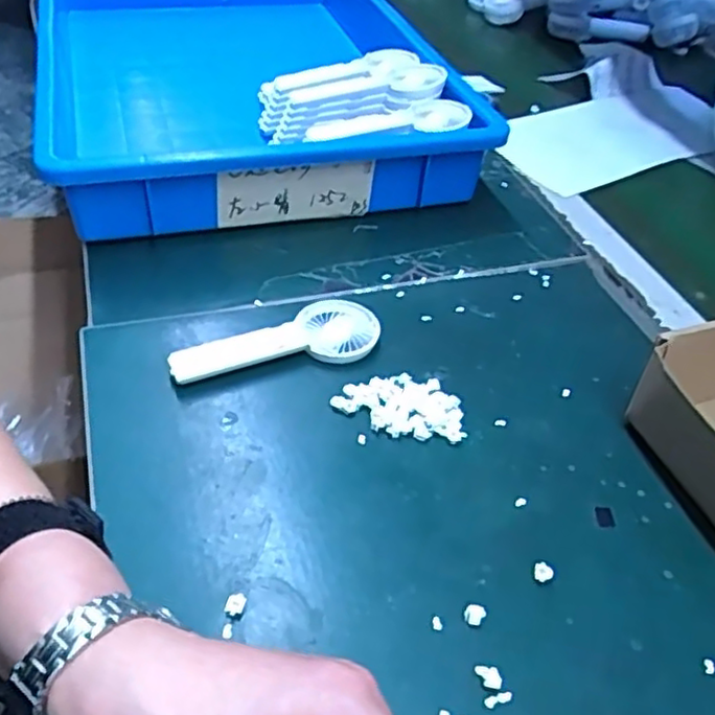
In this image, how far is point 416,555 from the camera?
1.248 feet

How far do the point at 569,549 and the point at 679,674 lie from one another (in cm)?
7.8

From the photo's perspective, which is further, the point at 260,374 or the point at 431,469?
the point at 260,374

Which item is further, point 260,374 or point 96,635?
point 260,374

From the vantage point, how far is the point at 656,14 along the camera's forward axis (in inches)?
44.01

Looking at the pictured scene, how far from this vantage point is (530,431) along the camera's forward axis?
460 millimetres

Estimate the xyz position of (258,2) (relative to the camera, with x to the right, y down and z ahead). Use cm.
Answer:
(-14.3, -51.3, 102.8)

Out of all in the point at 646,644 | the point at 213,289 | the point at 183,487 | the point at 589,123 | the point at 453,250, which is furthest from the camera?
the point at 589,123

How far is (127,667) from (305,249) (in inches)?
16.86

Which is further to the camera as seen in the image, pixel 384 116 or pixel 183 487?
pixel 384 116

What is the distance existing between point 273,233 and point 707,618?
1.377 ft

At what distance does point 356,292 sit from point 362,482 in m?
0.175

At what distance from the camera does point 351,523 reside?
0.393m

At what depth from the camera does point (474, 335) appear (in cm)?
52.5

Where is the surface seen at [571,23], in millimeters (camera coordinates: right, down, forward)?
(316, -494, 1052)

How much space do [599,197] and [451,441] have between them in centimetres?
37.5

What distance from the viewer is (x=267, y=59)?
982 mm

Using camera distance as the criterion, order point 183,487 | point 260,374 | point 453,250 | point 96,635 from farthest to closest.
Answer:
point 453,250
point 260,374
point 183,487
point 96,635

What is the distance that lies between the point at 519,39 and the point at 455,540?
3.040 feet

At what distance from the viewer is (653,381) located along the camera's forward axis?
1.390 feet

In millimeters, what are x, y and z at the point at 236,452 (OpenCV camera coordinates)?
(-71, 56, 421)

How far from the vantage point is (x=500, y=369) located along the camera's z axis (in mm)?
496

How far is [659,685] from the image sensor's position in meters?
0.341
